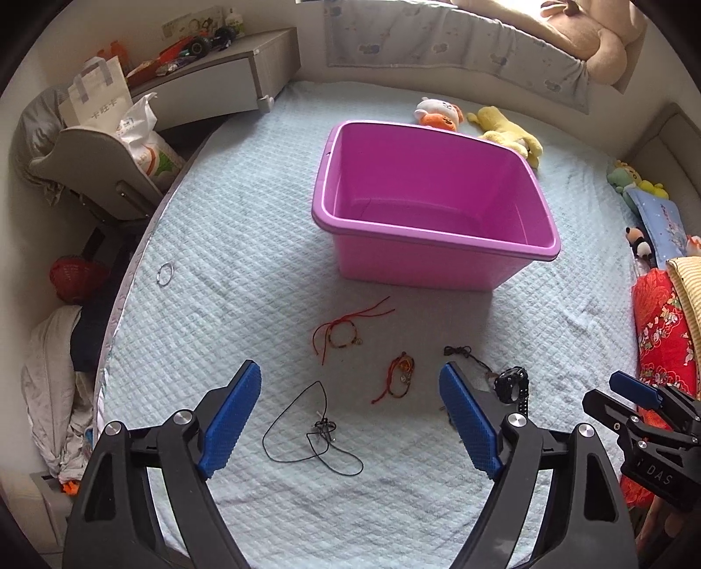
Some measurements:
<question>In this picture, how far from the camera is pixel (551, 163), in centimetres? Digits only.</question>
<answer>67.4</answer>
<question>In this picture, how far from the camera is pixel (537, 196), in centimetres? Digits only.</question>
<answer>34.9</answer>
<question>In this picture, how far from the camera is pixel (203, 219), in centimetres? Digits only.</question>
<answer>53.8</answer>
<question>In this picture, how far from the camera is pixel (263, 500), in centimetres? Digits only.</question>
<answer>32.1</answer>
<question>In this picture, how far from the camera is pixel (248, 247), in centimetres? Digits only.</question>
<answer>50.3</answer>
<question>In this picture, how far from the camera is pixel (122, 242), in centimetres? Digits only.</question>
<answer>79.6</answer>
